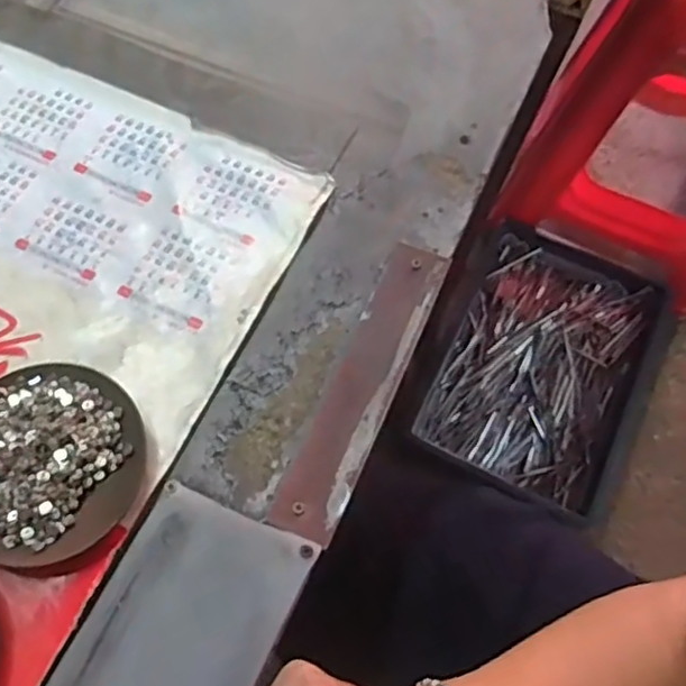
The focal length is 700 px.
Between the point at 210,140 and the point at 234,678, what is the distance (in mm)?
357

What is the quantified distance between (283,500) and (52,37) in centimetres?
41.1

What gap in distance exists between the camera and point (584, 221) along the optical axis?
116.6 cm

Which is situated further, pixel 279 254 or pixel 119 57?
pixel 119 57

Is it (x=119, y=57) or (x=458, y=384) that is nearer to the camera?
(x=119, y=57)

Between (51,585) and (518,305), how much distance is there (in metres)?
0.960

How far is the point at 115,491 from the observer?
0.382 m

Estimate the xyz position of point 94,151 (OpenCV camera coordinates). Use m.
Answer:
(-0.182, -0.139, 0.496)

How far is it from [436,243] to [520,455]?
26.99 inches

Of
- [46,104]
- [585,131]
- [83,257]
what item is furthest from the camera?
[585,131]

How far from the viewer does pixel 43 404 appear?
0.390 metres

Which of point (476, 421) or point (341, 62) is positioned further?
point (476, 421)

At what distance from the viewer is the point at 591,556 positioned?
506mm

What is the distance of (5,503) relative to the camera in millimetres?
362

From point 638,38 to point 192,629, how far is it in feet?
2.990

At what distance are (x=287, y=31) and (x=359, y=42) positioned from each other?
0.186 feet

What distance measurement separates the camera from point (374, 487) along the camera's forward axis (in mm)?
512

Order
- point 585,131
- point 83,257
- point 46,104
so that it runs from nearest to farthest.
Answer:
1. point 83,257
2. point 46,104
3. point 585,131

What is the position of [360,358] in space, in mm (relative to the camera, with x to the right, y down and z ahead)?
(9, 10, 436)

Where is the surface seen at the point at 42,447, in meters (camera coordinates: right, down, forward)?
(-0.169, 0.059, 0.375)

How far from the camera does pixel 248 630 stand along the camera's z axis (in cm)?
35.5

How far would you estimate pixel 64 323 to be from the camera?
0.430m

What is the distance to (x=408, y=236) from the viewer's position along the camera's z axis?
47.9 cm
